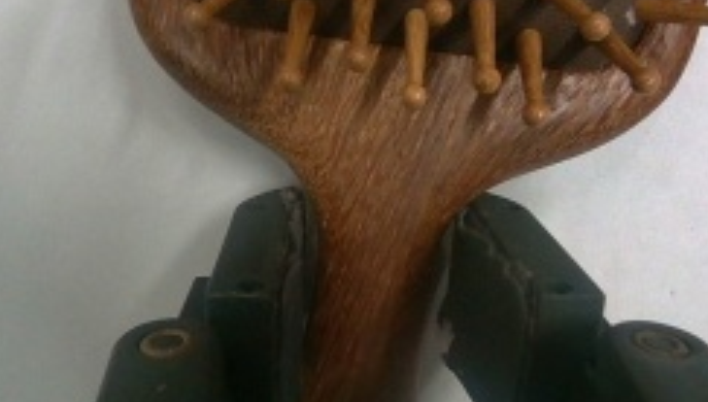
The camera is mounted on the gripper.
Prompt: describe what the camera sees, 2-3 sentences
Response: A brown wooden hairbrush with ball-tipped wooden pins lies on a plain white surface, with its head cut off by the top of the frame. Two dark gripper fingers come in from the bottom, one on each side of the brush's handle. The dark covering on the fingers looks worn along the inner edges.

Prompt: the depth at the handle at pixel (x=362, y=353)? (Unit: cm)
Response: 8.7

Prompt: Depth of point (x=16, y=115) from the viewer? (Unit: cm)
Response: 10.3

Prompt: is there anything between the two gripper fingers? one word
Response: Yes

